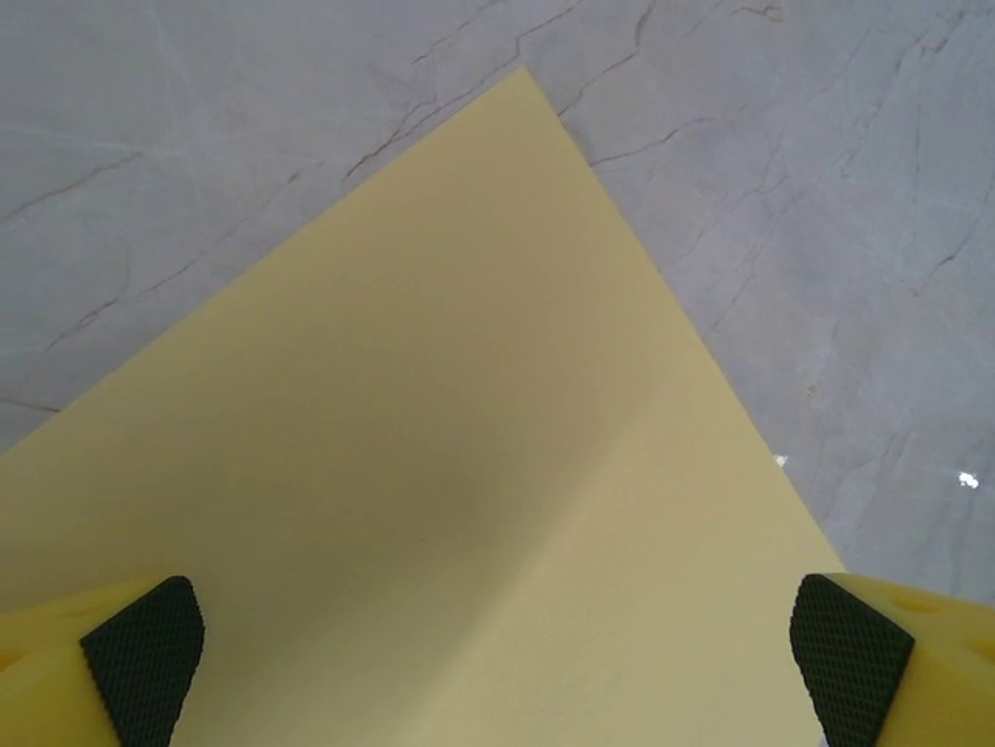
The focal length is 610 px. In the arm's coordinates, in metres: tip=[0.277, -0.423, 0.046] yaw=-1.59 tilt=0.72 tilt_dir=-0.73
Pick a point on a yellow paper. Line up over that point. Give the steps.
Yellow paper: pixel (468, 498)
Spot straight below the gripper: (425, 571)
Offset right in the image: about 0.009 m
Offset up in the image: about 0.013 m
Image right, in the arm's axes = (cos(yaw), sin(yaw)) = (cos(-1.59), sin(-1.59)) = (-0.019, -1.000)
Image up, in the arm's axes = (-sin(yaw), cos(yaw)) = (1.000, -0.019)
Move = offset right * image right + offset up * image up = 0.009 * (-0.019, -1.000) + 0.013 * (1.000, -0.019) = (0.013, -0.009) m
Goal = tip + move = (0.277, -0.423) + (0.013, -0.009) = (0.290, -0.432) m
Distance to move = sqrt(0.013^2 + (-0.009)^2) = 0.016 m
Lined up before moving (within 0.02 m)? 0.016 < 0.02, so yes
